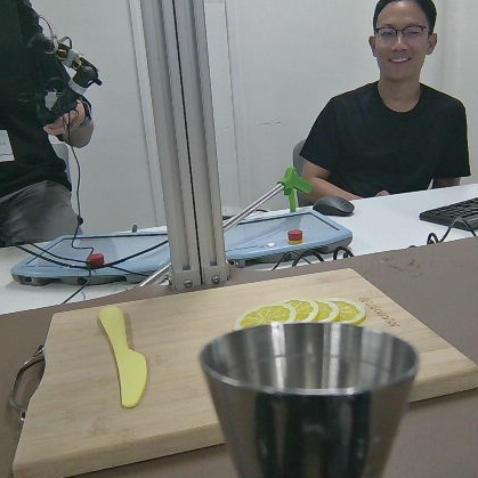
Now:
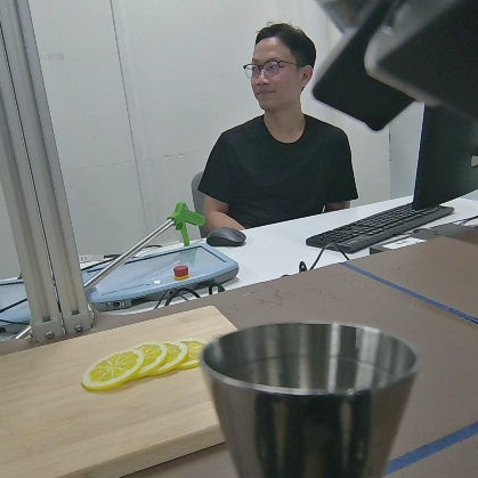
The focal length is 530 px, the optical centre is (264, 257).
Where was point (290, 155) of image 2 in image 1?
[401, 126]
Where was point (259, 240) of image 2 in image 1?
[368, 211]
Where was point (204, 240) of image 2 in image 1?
[311, 207]
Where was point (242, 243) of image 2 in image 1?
[350, 213]
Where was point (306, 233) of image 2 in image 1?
[419, 207]
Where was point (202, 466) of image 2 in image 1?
hidden
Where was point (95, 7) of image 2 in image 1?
out of view
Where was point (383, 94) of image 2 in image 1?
out of view
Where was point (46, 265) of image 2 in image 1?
[191, 213]
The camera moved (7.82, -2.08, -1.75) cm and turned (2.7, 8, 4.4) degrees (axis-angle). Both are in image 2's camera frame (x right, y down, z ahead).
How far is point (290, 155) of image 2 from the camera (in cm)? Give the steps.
Same point in image 1: (401, 126)
Lens distortion: small
Corrected for the turn = (401, 126) rotated by (-2.7, -8, -4.4) degrees = (314, 148)
Parallax in x = 314 - 290 = 24 px
Pixels from centre = 314 - 264 = 50 px
Depth = (focal length * move right - pixels from centre * move ahead) / parallax = (530 * 7.82 - 50 * (-1.75)) / 24 = (4144.6 - (-87.5)) / 24 = 4232.1 / 24 = 176.3 cm
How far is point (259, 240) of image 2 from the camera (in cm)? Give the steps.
Same point in image 1: (368, 211)
Lens distortion: small
Corrected for the turn = (368, 211) rotated by (-2.7, -8, -4.4) degrees = (290, 232)
Parallax in x = 290 - 259 = 31 px
Pixels from centre = 290 - 264 = 26 px
Depth = (focal length * move right - pixels from centre * move ahead) / parallax = (530 * 7.82 - 26 * (-1.75)) / 31 = (4144.6 - (-45.5)) / 31 = 4190.1 / 31 = 135.2 cm
